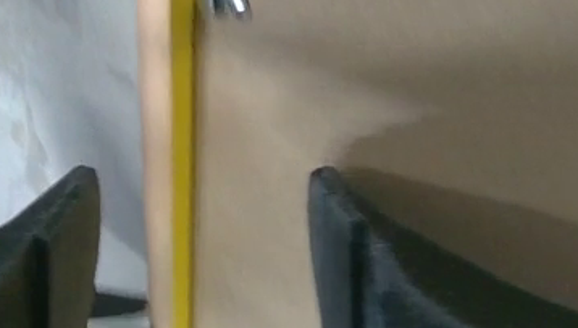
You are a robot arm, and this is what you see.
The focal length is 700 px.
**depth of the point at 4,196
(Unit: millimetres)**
~429 mm.

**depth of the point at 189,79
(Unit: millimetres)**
~183 mm.

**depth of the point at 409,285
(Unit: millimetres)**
~87 mm.

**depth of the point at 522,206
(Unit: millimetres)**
~126 mm.

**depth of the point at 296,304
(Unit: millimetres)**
~197 mm.

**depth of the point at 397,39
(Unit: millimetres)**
~130 mm.

